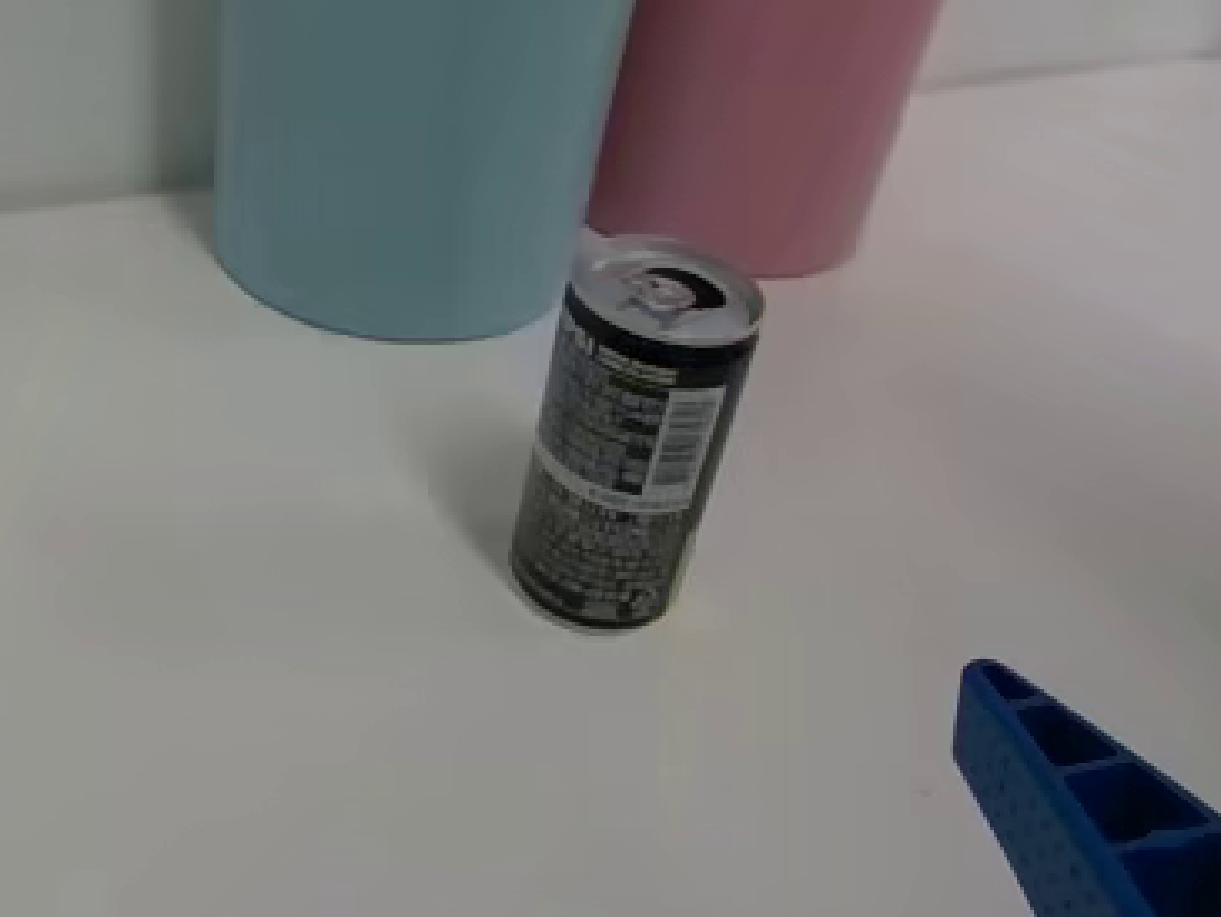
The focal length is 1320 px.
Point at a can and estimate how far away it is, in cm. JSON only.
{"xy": [630, 430], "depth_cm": 34.2}
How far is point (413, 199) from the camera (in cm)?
46.4
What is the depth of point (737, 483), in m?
0.452
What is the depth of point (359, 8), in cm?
42.8
